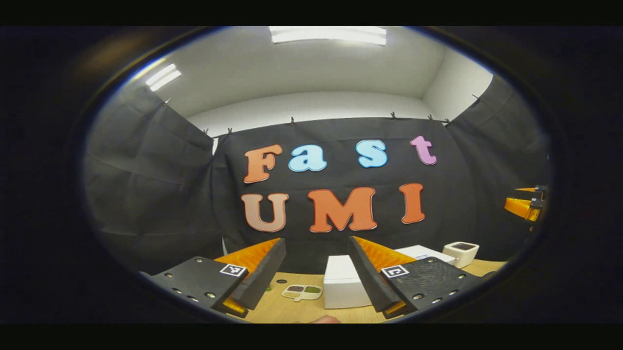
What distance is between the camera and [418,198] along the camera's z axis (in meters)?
0.617

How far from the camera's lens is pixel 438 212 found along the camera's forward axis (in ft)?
1.885

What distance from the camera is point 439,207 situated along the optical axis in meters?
0.580

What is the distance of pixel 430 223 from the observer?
0.583m

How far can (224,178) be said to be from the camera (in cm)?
79.4

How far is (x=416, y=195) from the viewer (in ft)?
2.037

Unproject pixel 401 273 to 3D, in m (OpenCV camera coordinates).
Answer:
(0.044, 0.053, 0.052)

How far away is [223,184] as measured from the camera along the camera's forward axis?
793 millimetres

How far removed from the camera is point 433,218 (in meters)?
0.579

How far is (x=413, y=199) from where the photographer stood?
0.625m
